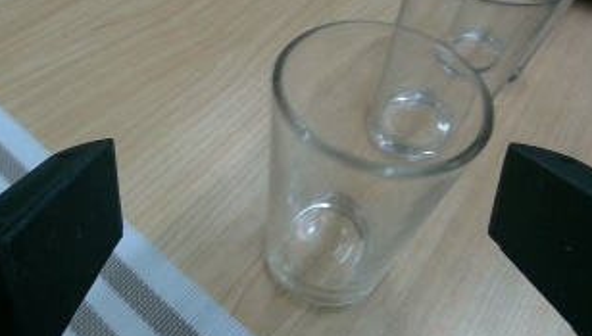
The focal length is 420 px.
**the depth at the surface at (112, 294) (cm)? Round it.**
19 cm

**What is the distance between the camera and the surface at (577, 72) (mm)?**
310 mm

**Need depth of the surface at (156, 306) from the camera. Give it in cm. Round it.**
19 cm

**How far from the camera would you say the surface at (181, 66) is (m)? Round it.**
0.28 m

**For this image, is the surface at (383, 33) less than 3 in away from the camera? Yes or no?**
No

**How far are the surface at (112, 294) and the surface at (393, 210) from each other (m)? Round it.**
0.13 m

